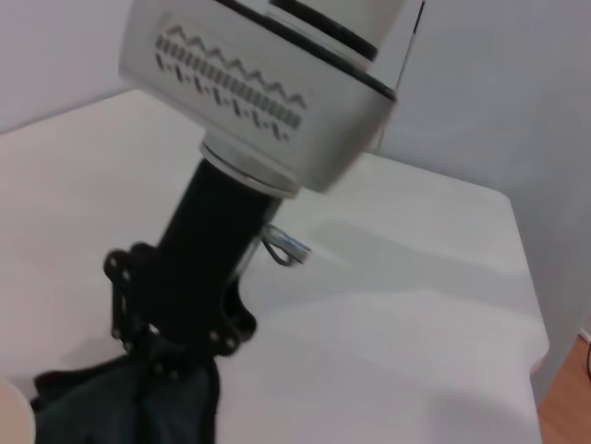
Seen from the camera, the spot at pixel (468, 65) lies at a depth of 79 cm.
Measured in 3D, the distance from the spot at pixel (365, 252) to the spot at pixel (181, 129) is 34 cm.
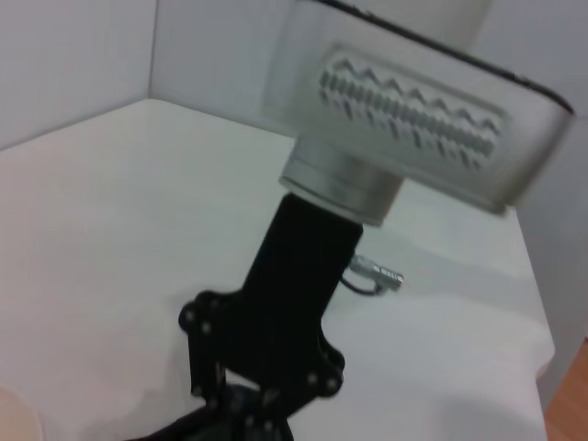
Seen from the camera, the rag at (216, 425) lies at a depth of 29 cm.
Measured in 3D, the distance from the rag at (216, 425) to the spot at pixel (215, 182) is 41 cm.
